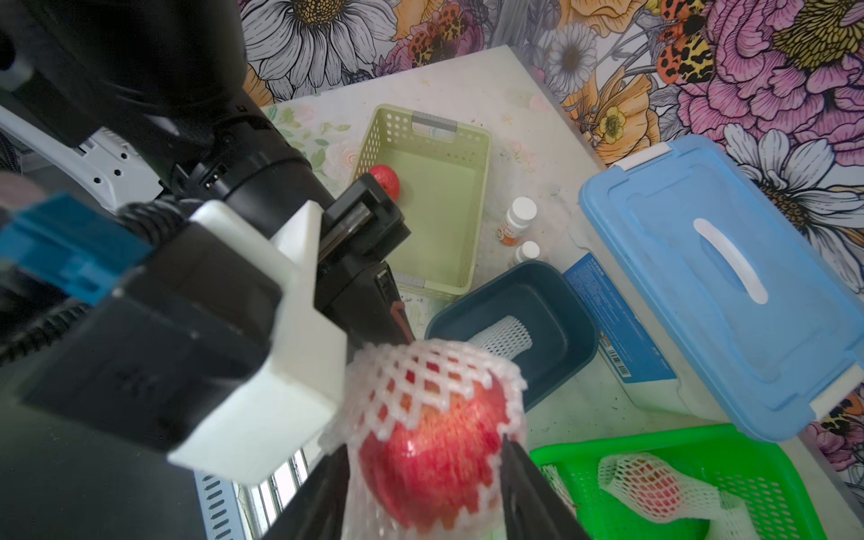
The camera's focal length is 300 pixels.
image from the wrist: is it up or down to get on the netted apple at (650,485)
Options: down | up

down

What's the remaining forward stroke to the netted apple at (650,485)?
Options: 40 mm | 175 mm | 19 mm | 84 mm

175 mm

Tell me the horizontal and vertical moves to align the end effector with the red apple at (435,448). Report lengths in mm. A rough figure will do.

3 mm to the right / 1 mm up.

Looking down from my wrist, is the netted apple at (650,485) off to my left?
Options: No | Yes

No

